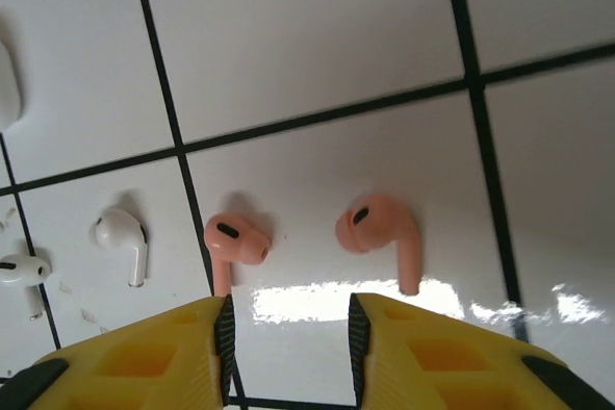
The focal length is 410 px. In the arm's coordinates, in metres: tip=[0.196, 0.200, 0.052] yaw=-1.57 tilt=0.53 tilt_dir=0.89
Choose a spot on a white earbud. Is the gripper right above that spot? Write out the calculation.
White earbud: pixel (121, 238)
Spot straight below the gripper: (345, 253)
Error right in the image ~ -0.085 m
Error up in the image ~ -0.002 m
Image right, in the arm's axes = (cos(yaw), sin(yaw)) = (cos(-1.57), sin(-1.57)) = (0.001, -1.000)
Image up, in the arm's axes = (-sin(yaw), cos(yaw)) = (1.000, 0.001)
Move = error right * image right + error up * image up = -0.085 * (0.001, -1.000) + (-0.002) * (1.000, 0.001) = (-0.002, 0.085) m
New position = tip + move = (0.196, 0.200) + (-0.002, 0.085) = (0.194, 0.285) m
Length of the move = sqrt((-0.002)**2 + 0.085**2) = 0.085 m
Lined up (within 0.02 m)? 0.085 >= 0.02, so no
